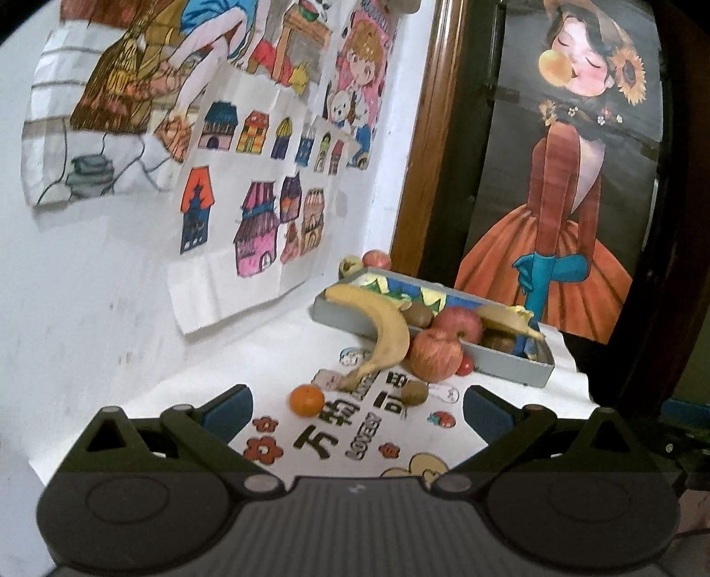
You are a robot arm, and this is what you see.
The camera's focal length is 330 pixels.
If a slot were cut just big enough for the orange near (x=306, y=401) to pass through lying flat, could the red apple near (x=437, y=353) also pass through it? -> No.
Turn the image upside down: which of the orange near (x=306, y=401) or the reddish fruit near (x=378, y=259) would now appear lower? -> The reddish fruit.
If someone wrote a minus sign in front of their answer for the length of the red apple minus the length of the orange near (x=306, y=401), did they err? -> Yes.
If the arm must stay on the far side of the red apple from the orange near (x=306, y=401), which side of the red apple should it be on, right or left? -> Right.
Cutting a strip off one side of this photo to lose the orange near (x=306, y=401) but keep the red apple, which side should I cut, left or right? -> Left.
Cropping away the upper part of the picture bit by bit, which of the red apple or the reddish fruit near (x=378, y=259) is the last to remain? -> The red apple.
